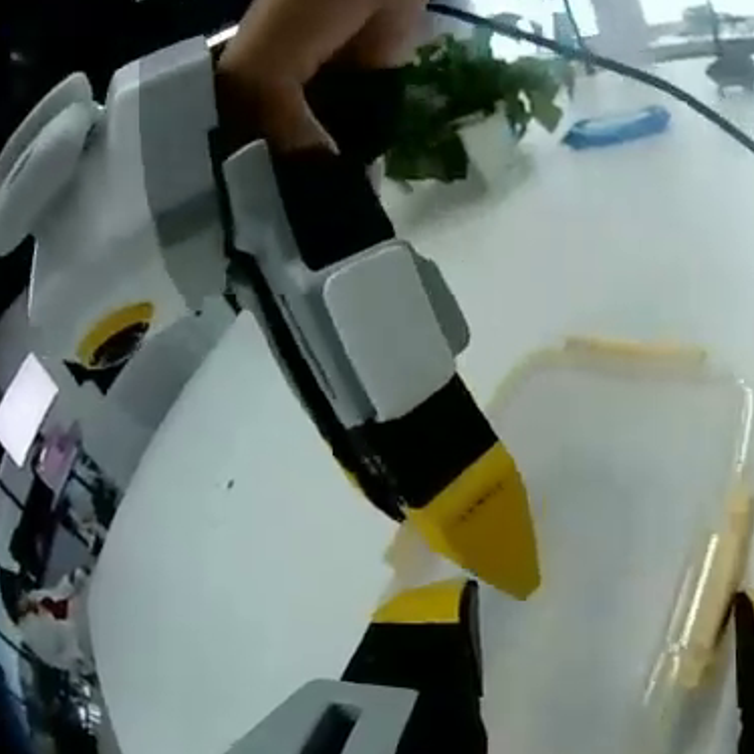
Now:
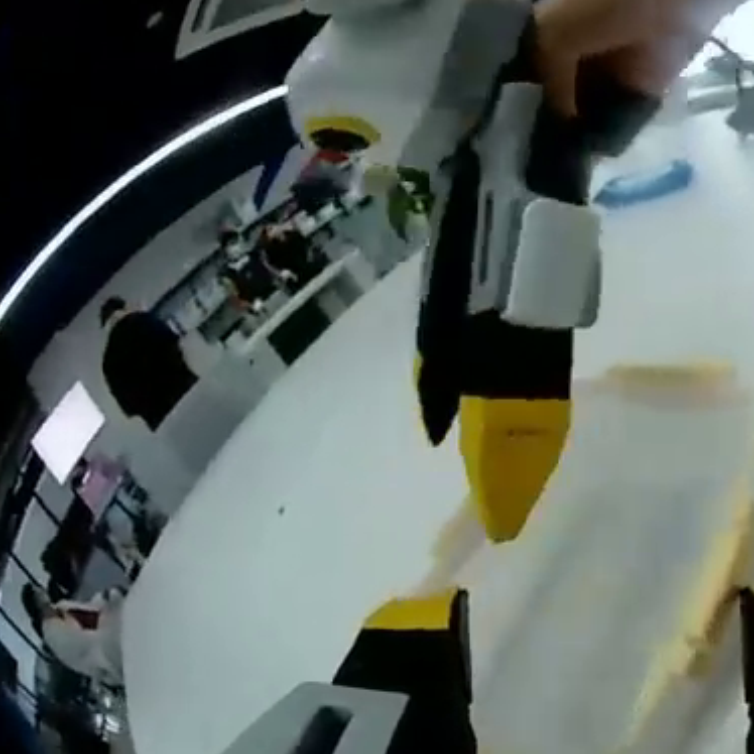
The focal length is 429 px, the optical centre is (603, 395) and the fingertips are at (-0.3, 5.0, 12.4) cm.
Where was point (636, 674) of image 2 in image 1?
[640, 685]
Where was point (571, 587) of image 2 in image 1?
[553, 588]
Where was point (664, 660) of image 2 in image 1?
[670, 670]
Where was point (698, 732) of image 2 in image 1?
[698, 738]
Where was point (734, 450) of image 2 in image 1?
[720, 437]
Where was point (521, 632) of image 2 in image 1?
[505, 636]
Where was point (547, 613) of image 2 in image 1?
[531, 617]
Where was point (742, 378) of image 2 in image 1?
[723, 354]
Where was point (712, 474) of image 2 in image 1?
[696, 463]
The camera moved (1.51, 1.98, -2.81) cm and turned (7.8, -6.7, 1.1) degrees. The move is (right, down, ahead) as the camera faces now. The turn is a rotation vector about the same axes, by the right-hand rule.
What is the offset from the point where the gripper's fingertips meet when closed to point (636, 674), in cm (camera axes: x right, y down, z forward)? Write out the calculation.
In image 1: (640, 685)
Lens distortion: significant, but it mostly cancels in the depth
Corrected for the turn = (640, 685) rotated by (-7.8, 6.7, -1.1) degrees = (706, 785)
Disparity in y = 785 − 674 = 111 px
Pixels from centre = 785 − 395 = 390 px
Depth = (focal length × move down − pixels from centre × move ahead) / disparity = (429 × 1.98 − 390 × (-2.81)) / 111 = (849.42 − (-1095.9)) / 111 = 1945.32 / 111 = 17.5 cm
Right of the camera ≈ 1.6 cm
Down from the camera ≈ 13.4 cm
From the fingertips = (right, down, depth) − fingertips = (1.6, 13.4, 17.5) − (-0.3, 5.0, 12.4) = (1.9, 8.4, 5.1) cm
Between the fingers? no
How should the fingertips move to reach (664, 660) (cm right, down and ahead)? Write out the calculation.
In image 1: (670, 670)
Lens distortion: significant, but it mostly cancels in the depth
Corrected for the turn = (670, 670) rotated by (-7.8, 6.7, -1.1) degrees = (740, 769)
Disparity in y = 769 − 660 = 109 px
Pixels from centre = 769 − 395 = 374 px
Depth = (focal length × move down − pixels from centre × move ahead) / disparity = (429 × 1.98 − 374 × (-2.81)) / 109 = (849.42 − (-1050.94)) / 109 = 1900.36 / 109 = 17.4 cm
Right of the camera ≈ 2.9 cm
Down from the camera ≈ 12.6 cm
From the fingertips = (right, down, depth) − fingertips = (2.9, 12.6, 17.4) − (-0.3, 5.0, 12.4) = (3.2, 7.6, 5.0) cm
Between the fingers? no
